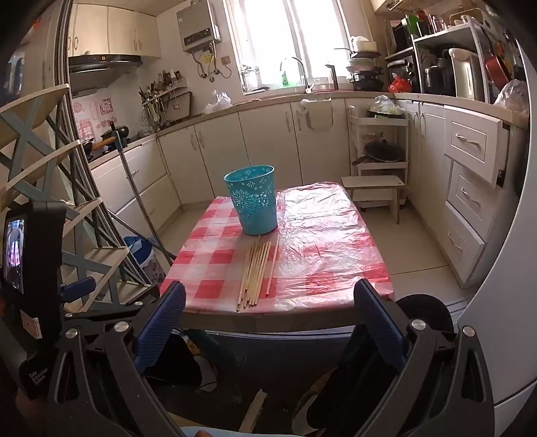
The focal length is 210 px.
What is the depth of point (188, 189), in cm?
171.1
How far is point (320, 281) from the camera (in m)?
0.381
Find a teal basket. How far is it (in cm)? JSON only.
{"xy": [250, 185], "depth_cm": 47.2}
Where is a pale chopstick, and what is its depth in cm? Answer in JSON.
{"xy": [277, 246], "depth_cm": 50.1}
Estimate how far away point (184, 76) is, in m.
1.555
